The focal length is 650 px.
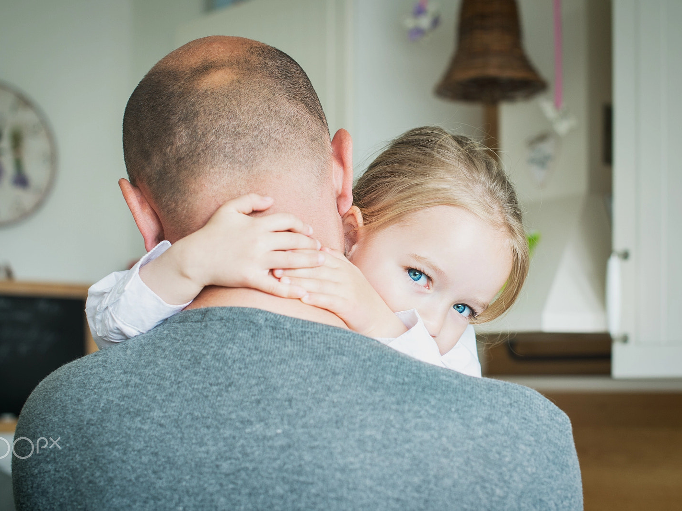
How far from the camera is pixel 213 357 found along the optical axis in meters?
0.55

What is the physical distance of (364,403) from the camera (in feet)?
1.71

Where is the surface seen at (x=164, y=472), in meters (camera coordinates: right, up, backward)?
(-0.14, -0.18, -0.52)

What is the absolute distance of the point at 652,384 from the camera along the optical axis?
2410 millimetres

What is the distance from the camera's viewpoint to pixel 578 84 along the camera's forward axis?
2.40 metres

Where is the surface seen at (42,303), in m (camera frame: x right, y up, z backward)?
(-1.42, -0.23, -3.08)

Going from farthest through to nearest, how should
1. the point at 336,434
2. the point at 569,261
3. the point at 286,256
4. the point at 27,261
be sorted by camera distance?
the point at 27,261 > the point at 569,261 > the point at 286,256 > the point at 336,434

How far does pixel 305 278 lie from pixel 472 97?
177 centimetres

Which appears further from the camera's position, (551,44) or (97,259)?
(97,259)

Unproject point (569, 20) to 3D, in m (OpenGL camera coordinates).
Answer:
(0.84, 0.86, -2.42)

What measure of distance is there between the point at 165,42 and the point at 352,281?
3080 mm

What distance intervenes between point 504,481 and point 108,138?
331 centimetres

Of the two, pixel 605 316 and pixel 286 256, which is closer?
pixel 286 256

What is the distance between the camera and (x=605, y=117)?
2.42m

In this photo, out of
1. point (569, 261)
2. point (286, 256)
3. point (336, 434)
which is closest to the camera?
point (336, 434)

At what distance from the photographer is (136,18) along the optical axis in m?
3.60

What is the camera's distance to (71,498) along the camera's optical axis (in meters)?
0.56

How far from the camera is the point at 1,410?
2914 millimetres

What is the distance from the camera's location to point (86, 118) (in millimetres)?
3365

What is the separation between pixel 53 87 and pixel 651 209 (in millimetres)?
2796

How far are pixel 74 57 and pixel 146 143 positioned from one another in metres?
3.01

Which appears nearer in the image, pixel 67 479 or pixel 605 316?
pixel 67 479

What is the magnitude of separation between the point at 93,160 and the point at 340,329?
3.13 metres
